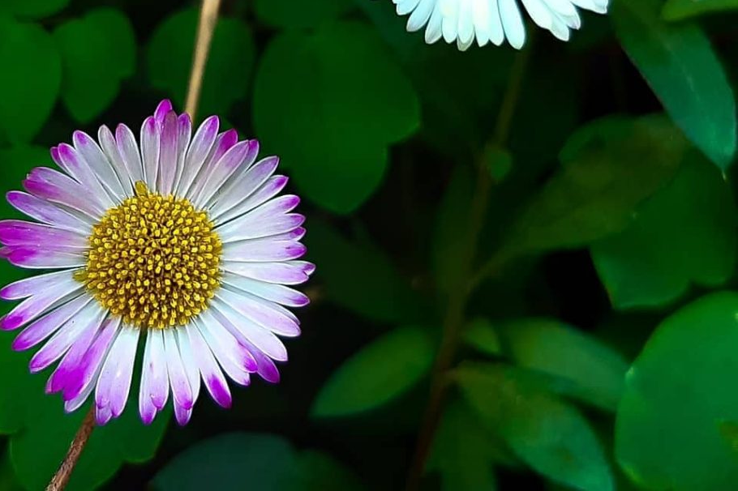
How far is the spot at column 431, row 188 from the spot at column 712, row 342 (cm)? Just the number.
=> 3
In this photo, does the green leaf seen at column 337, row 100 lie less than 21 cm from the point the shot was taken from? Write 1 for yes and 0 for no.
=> 1
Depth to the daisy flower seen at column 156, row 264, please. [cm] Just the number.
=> 10
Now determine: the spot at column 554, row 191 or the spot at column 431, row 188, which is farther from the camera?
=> spot at column 431, row 188
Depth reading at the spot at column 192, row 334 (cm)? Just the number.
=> 10
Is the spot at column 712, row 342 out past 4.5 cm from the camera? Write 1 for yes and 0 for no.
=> 1
